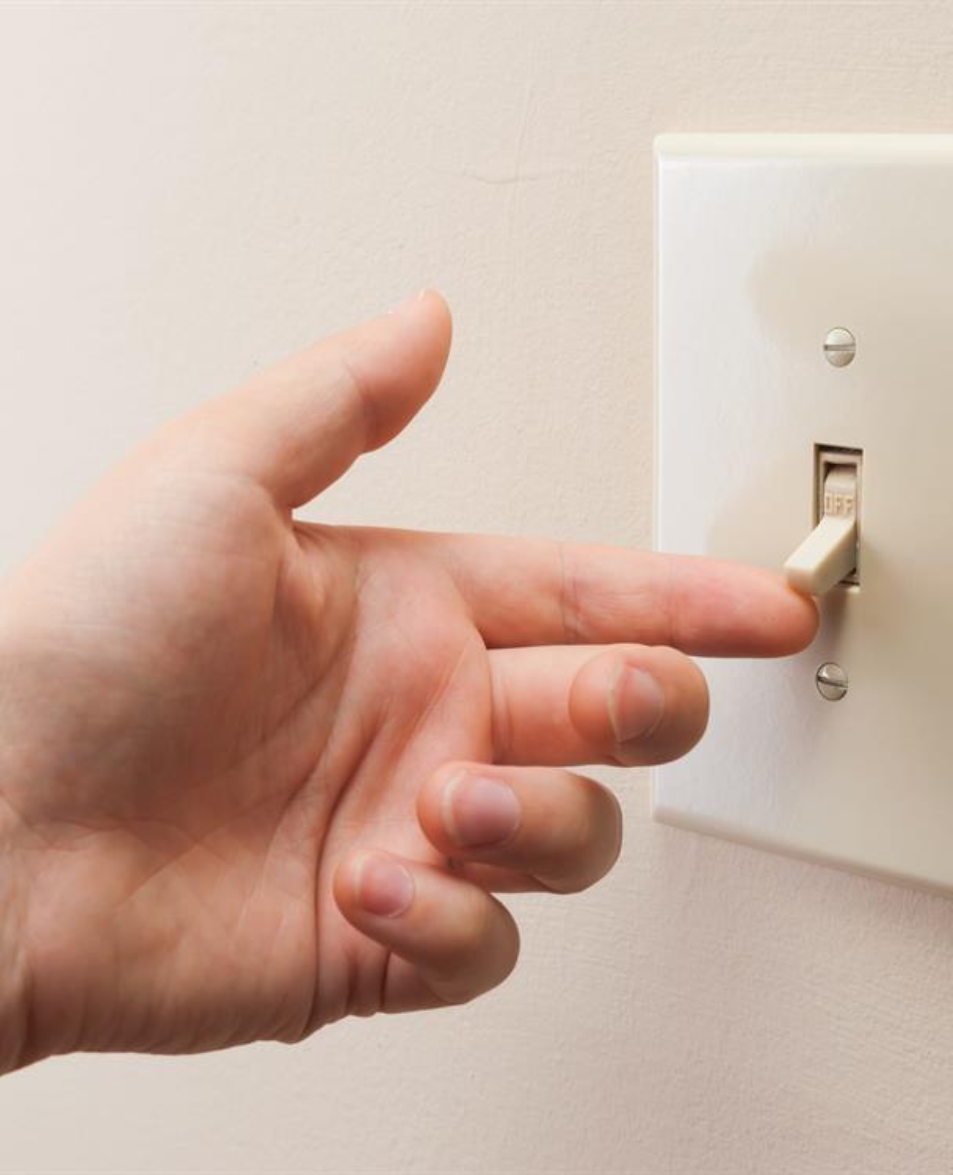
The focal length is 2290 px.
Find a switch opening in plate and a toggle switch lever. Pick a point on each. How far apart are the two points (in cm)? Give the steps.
Switch opening in plate: pixel (820, 477), depth: about 38.7 cm
Toggle switch lever: pixel (829, 538), depth: about 37.7 cm
Difference in the image plane: about 1.1 cm
Depth difference = 38.7 - 37.7 = 1.0 cm
Distance = sqrt(difference in the image plane^2 + depth difference^2) = sqrt(1.1^2 + 1.0^2) = 1.5 cm
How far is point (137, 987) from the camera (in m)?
0.40
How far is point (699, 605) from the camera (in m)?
0.39
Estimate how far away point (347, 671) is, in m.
0.41
